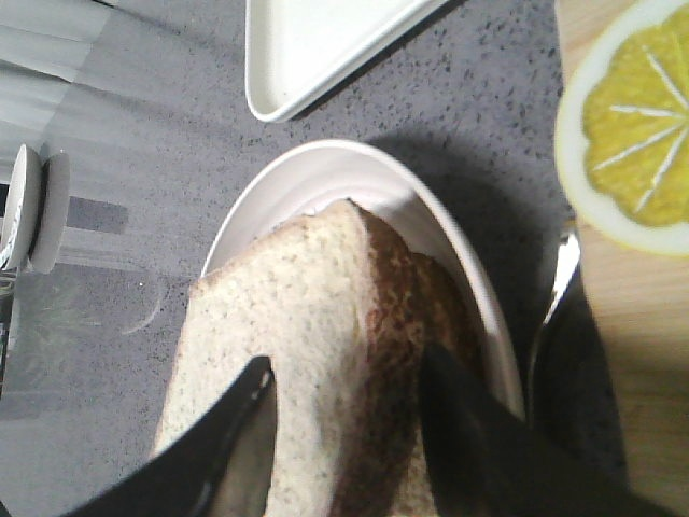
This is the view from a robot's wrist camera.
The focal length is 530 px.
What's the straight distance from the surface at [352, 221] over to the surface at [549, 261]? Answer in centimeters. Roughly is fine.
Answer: 5 cm
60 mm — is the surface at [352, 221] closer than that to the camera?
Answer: no
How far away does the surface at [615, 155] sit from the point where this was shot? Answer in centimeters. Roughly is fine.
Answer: 12 cm
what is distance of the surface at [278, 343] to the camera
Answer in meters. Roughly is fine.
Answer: 0.15 m
